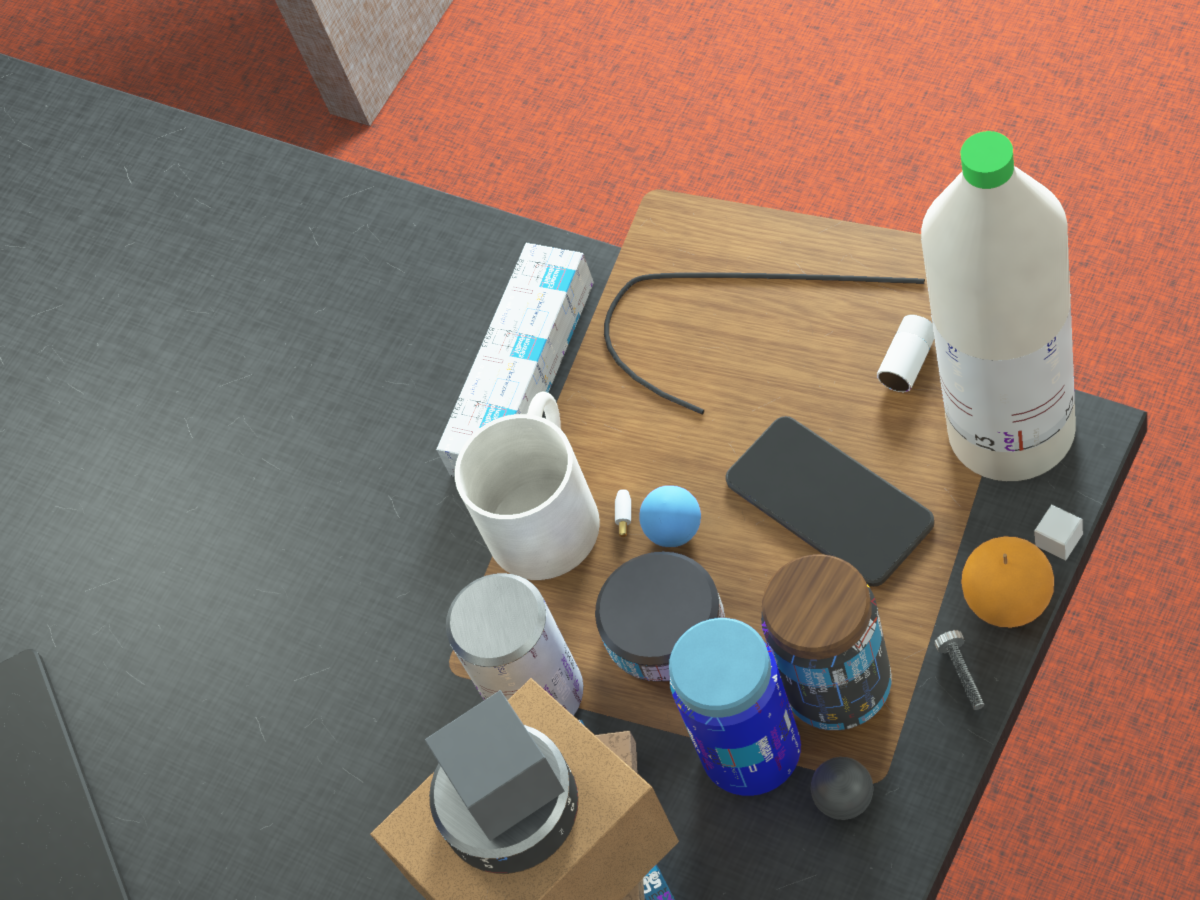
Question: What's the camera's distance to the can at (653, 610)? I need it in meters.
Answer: 1.5 meters.

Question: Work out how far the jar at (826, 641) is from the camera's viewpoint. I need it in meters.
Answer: 1.3 meters.

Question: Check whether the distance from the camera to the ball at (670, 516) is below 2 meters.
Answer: Yep.

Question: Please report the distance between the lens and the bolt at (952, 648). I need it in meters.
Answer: 1.4 meters.

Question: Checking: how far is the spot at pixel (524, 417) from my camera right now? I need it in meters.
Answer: 1.5 meters.

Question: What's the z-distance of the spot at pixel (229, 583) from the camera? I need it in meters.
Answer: 1.6 meters.

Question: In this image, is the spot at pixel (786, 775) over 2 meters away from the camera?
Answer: Nope.

